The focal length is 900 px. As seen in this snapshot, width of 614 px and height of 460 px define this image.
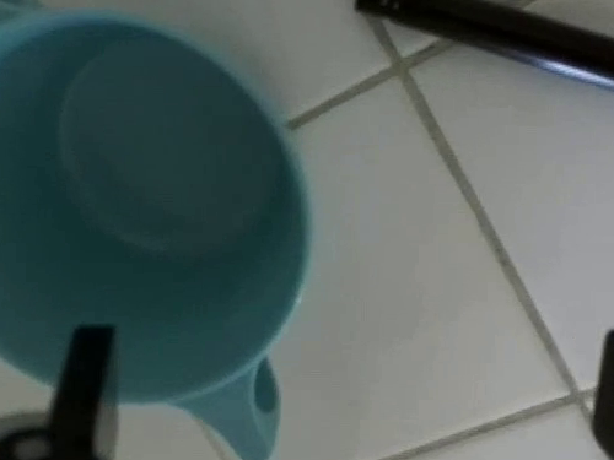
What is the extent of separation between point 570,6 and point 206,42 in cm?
9.1

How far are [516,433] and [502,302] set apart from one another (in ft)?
0.144

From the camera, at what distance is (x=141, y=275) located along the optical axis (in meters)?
0.257

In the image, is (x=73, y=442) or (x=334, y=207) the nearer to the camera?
(x=73, y=442)

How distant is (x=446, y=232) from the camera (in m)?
0.256

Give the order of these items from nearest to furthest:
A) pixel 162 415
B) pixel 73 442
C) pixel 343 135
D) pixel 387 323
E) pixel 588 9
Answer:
pixel 73 442 < pixel 588 9 < pixel 343 135 < pixel 387 323 < pixel 162 415

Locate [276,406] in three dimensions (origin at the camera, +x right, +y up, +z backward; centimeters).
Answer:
(-1.0, -5.4, -27.3)

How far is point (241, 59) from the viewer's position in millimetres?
245

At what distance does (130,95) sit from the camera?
250mm

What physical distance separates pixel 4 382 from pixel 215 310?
0.104 metres

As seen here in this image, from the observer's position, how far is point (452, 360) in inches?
10.69

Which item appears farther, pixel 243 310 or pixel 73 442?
pixel 243 310

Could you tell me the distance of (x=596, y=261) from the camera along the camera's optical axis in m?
0.253

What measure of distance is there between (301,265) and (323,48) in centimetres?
5.9

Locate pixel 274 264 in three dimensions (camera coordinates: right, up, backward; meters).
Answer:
(-0.009, -0.009, -0.241)

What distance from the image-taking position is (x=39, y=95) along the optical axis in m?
0.235

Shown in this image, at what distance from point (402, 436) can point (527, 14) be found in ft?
0.433

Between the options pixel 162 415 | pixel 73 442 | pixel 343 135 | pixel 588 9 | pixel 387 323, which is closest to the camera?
pixel 73 442

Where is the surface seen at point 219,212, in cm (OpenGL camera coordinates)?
(-2.6, 0.5, -26.0)

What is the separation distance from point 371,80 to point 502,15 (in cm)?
3.6

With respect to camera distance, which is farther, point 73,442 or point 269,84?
point 269,84

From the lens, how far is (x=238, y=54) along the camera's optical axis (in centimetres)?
24.5

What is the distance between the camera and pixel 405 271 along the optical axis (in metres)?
0.263
